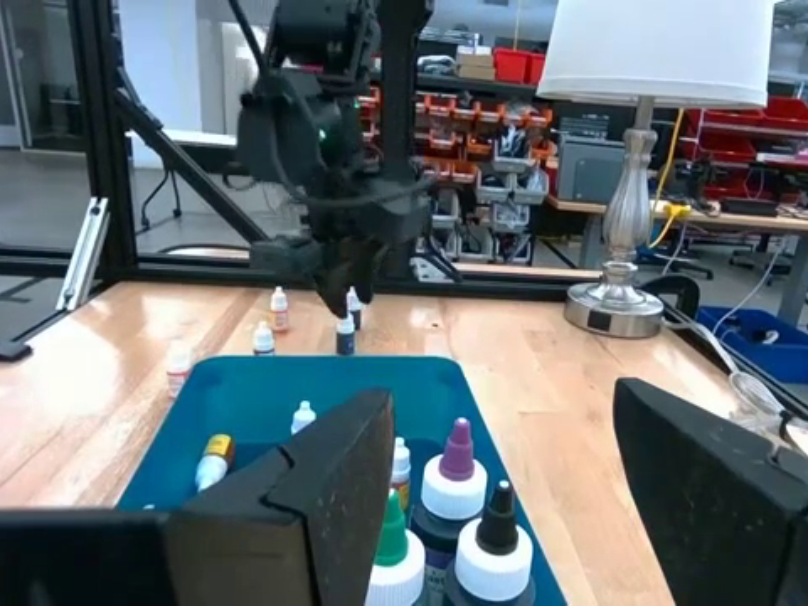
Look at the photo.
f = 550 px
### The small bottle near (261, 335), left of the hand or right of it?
Left for the small bottle near (261, 335).

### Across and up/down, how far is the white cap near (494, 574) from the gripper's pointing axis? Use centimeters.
To center the white cap near (494, 574) on the tool axis, the gripper moves 0.4 cm right and 9.8 cm down.

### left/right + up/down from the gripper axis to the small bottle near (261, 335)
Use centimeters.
Move the gripper 18.7 cm left and 14.8 cm down.

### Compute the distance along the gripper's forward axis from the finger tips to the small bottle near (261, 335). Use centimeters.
I'd say 36.5 cm.

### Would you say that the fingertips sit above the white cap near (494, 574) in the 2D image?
Yes.

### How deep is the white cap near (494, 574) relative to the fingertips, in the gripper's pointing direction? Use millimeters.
The white cap near (494, 574) is 48 mm ahead.

